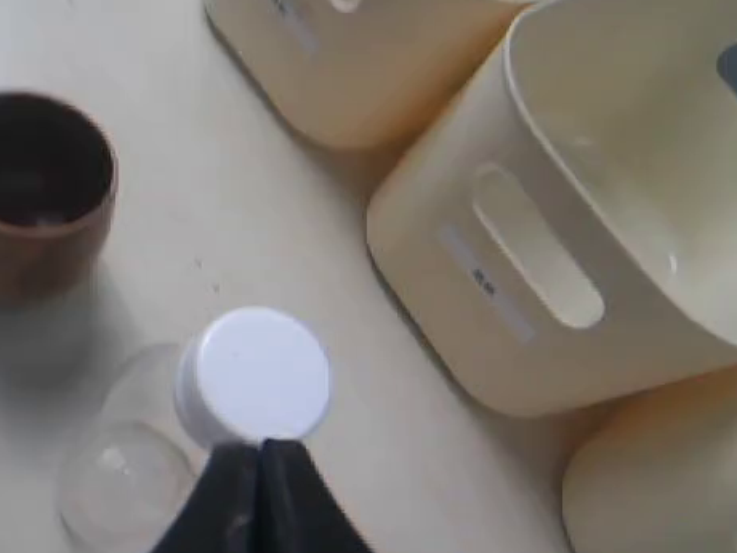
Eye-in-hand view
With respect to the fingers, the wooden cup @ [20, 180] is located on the left.
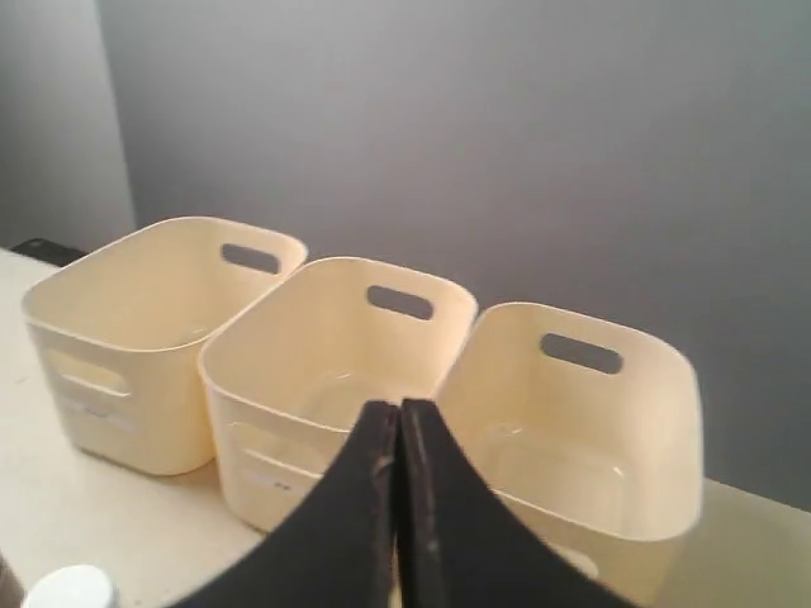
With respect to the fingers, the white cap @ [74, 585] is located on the left.
